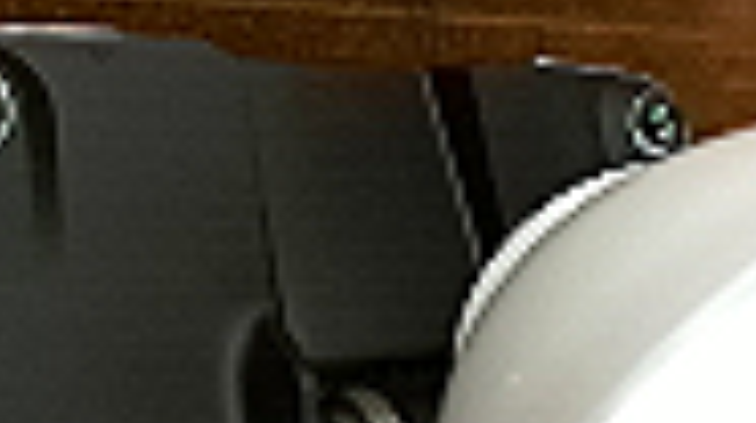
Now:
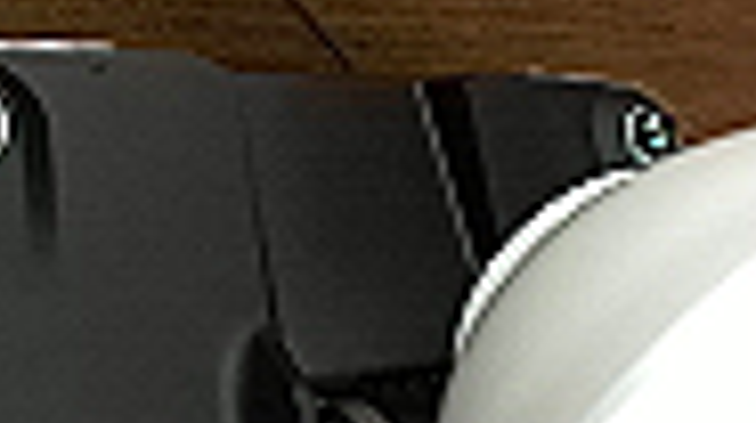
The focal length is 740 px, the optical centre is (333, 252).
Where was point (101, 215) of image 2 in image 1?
[106, 201]
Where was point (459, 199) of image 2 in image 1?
[467, 198]
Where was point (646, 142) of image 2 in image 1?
[654, 133]
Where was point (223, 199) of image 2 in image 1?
[228, 187]
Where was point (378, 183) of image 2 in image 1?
[383, 172]
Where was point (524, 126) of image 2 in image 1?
[531, 118]
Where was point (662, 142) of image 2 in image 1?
[669, 134]
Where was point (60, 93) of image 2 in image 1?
[67, 79]
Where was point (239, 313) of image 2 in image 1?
[243, 300]
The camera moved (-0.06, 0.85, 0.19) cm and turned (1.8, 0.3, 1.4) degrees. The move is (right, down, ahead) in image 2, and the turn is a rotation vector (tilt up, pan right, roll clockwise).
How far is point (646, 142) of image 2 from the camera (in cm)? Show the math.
In image 1: (654, 133)
Lens distortion: small
Corrected for the turn = (654, 133) rotated by (-1.8, -0.3, -1.4) degrees = (645, 149)
Shift in y = 149 - 142 = 7 px, too small to triangulate
Estimated depth ≈ 64.6 cm
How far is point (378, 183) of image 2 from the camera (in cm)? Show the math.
In image 1: (383, 172)
Lens distortion: small
Corrected for the turn = (383, 172) rotated by (-1.8, -0.3, -1.4) degrees = (377, 194)
Shift in y = 194 - 183 = 11 px
Pixels from centre = 194 - 252 = -58 px
Depth = (focal length × move down - pixels from centre × move ahead) / shift = (740 × 0.85 - (-58) × 0.19) / 11 = (629 - (-11.02)) / 11 = 640.02 / 11 = 58.2 cm
